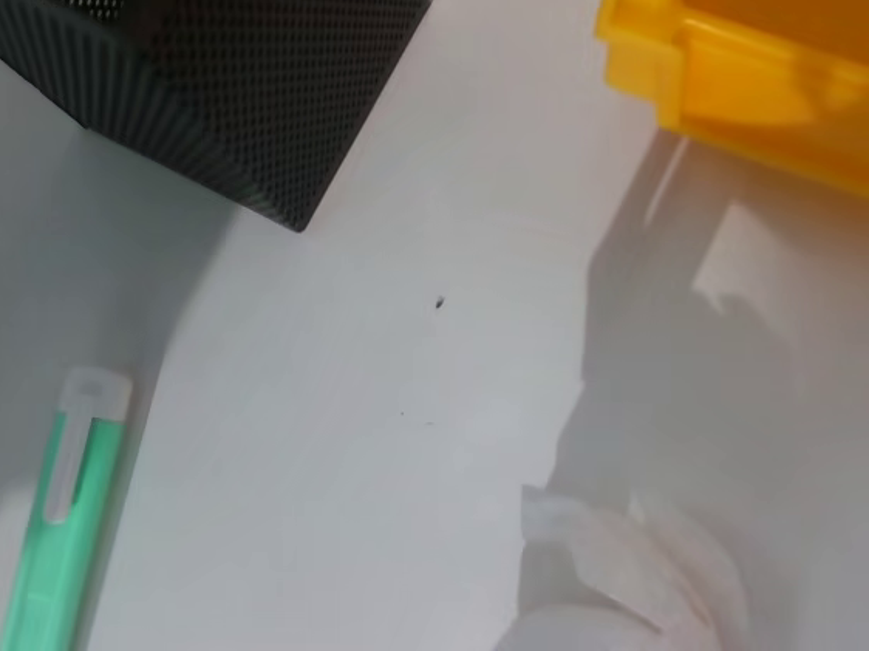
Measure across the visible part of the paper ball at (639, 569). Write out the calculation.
Physical size ≈ 4.5 cm
Edge pixels: (521, 569), (736, 569)
Apparent size = 736 - 521 = 215 px
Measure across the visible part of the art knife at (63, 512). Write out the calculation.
Physical size ≈ 1.6 cm
Edge pixels: (33, 505), (102, 522)
Apparent size = sqrt((102 - 33)^2 + (522 - 505)^2) = 71 px
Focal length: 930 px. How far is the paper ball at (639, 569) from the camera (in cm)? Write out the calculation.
Depth = focal length * physical size / apparent size = 930 * 4.5 / 215 = 19.5 cm
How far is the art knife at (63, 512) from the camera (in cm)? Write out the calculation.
Depth = focal length * physical size / apparent size = 930 * 1.6 / 71 = 21.0 cm
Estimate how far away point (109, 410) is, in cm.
22.3
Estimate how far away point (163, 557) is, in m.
0.223
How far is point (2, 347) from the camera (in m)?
0.241
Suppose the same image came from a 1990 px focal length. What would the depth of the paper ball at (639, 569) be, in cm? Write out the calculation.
Depth = focal length * physical size / apparent size = 1990 * 4.5 / 215 = 41.7 cm
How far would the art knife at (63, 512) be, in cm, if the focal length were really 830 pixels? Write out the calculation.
Depth = focal length * physical size / apparent size = 830 * 1.6 / 71 = 18.7 cm
